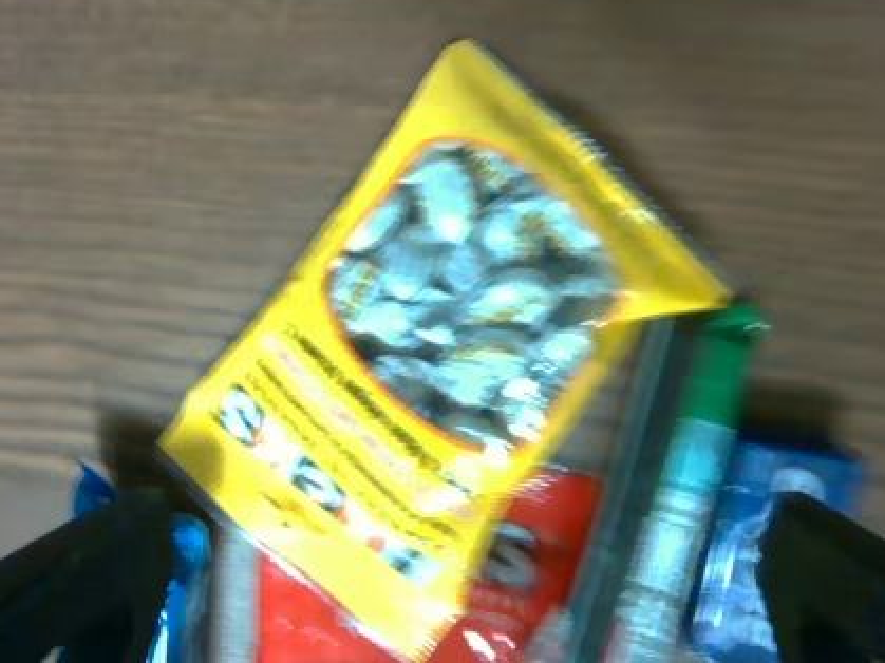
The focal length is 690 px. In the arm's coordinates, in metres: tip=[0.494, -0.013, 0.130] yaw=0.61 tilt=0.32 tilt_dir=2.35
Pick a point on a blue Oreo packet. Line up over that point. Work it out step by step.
Blue Oreo packet: at (774, 471)
Where the gripper would land: (478, 346)
Offset right in the image ≈ 0.092 m
Offset up in the image ≈ -0.040 m
Image right, in the arm's axes = (cos(yaw), sin(yaw)) = (cos(0.61), sin(0.61)) = (0.820, 0.573)
Image up, in the arm's axes = (-sin(yaw), cos(yaw)) = (-0.573, 0.820)
Move = offset right * image right + offset up * image up = 0.092 * (0.820, 0.573) + (-0.040) * (-0.573, 0.820) = (0.098, 0.020) m
Goal = tip + move = (0.494, -0.013) + (0.098, 0.020) = (0.592, 0.007) m
Length of the move = sqrt(0.098^2 + 0.020^2) = 0.100 m
Lined up already (within 0.02 m)? 0.100 >= 0.02, so no
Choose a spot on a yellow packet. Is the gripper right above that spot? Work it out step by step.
Yellow packet: at (383, 406)
Where the gripper would land: (478, 346)
Offset right in the image ≈ -0.029 m
Offset up in the image ≈ -0.020 m
Image right, in the arm's axes = (cos(yaw), sin(yaw)) = (cos(0.61), sin(0.61)) = (0.820, 0.573)
Image up, in the arm's axes = (-sin(yaw), cos(yaw)) = (-0.573, 0.820)
Move = offset right * image right + offset up * image up = -0.029 * (0.820, 0.573) + (-0.020) * (-0.573, 0.820) = (-0.012, -0.033) m
Goal = tip + move = (0.494, -0.013) + (-0.012, -0.033) = (0.482, -0.046) m
Length of the move = sqrt((-0.012)^2 + (-0.033)^2) = 0.035 m
Lined up (within 0.02 m)? 0.035 >= 0.02, so no
